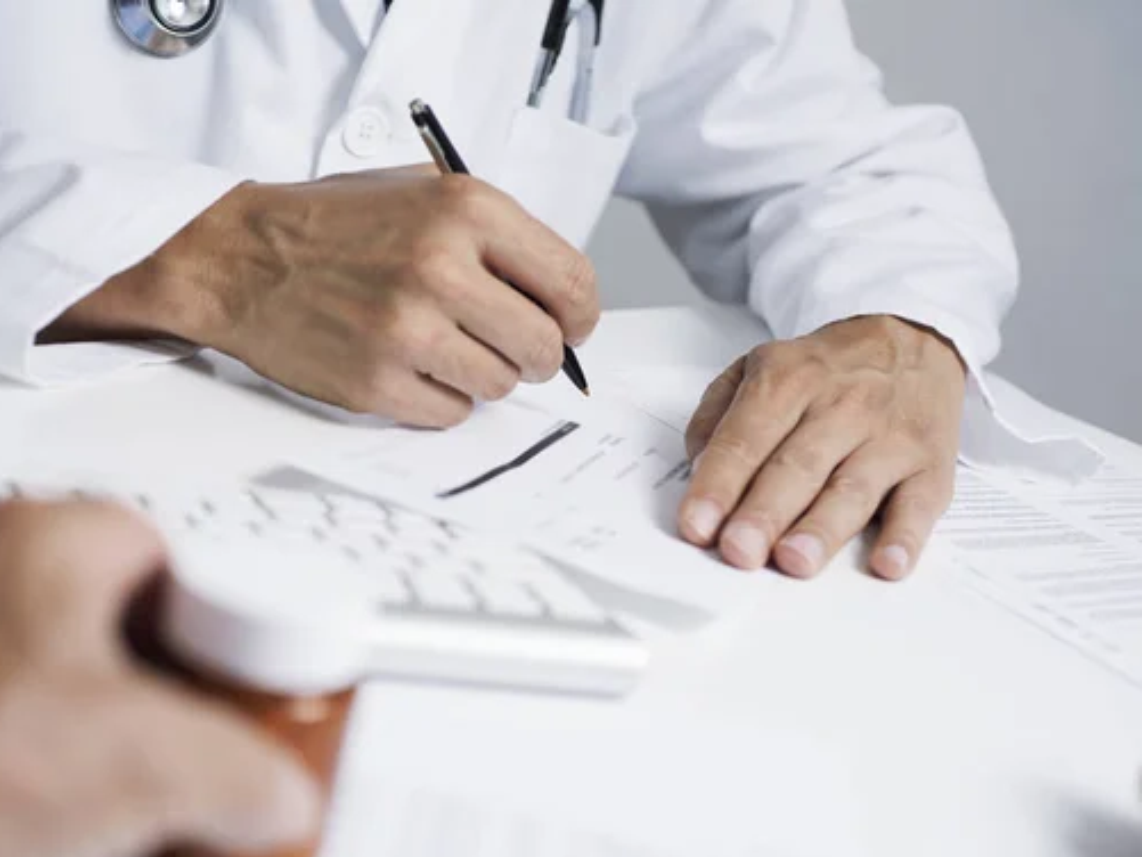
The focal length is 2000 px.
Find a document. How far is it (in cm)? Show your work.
Pixel: (559, 482)
Edge pixels: (299, 463), (764, 577)
Size in pixels = √((764 − 299)² + (577 − 463)²) = 479 px
Actual size ≈ 16.5 cm
Distance = focal length × actual size ÷ size in pixels = 2000 × 16.5 ÷ 479 = 68.9 cm
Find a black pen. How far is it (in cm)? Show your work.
Pixel: (457, 167)
Edge pixels: (413, 101), (589, 395)
Size in pixels = √((589 − 413)² + (395 − 101)²) = 343 px
Actual size ≈ 13.0 cm
Distance = focal length × actual size ÷ size in pixels = 2000 × 13.0 ÷ 343 = 75.8 cm
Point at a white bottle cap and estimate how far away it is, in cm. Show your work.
Pixel: (270, 616)
Edge pixels: (172, 593), (370, 641)
Size in pixels = √((370 − 172)² + (641 − 593)²) = 204 px
Actual size ≈ 4.7 cm
Distance = focal length × actual size ÷ size in pixels = 2000 × 4.7 ÷ 204 = 46.1 cm
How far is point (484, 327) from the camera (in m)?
0.717
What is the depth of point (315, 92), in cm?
85.8
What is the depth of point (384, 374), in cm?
70.8
